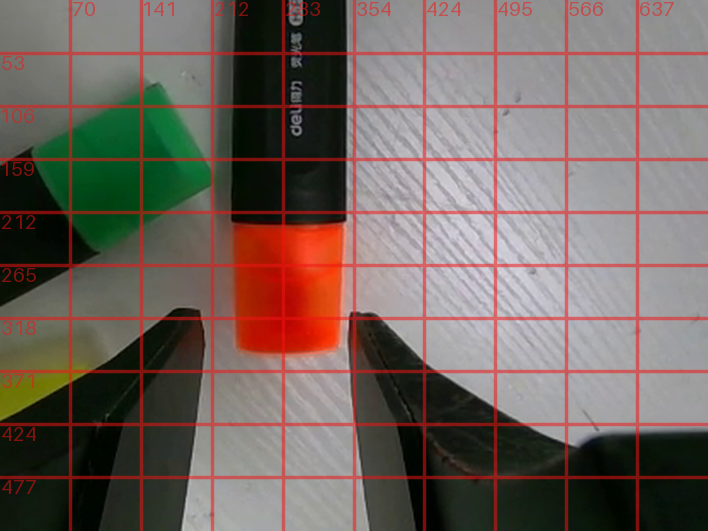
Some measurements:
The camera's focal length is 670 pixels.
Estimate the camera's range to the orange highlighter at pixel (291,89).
14.8 centimetres.
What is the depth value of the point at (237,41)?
14.9 centimetres.
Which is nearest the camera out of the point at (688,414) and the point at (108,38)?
The point at (108,38).
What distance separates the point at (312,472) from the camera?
18.6 centimetres.
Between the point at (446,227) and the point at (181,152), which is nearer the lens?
The point at (181,152).
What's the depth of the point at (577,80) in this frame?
18.0 centimetres.
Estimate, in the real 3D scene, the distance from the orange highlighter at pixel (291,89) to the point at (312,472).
10.4 centimetres.
